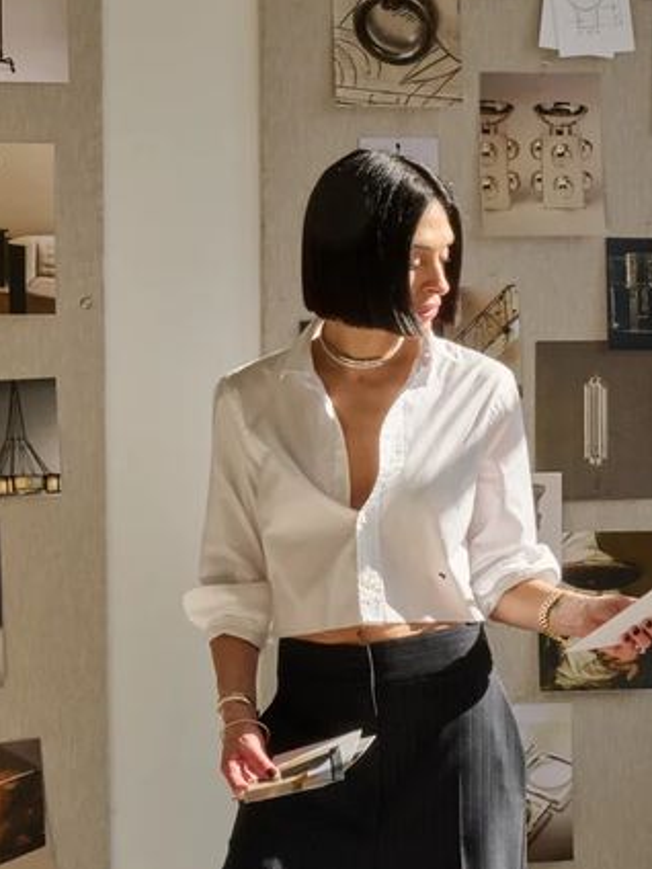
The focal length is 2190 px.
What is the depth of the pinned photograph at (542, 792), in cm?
356.8
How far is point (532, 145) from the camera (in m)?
3.48
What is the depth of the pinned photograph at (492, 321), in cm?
348.6
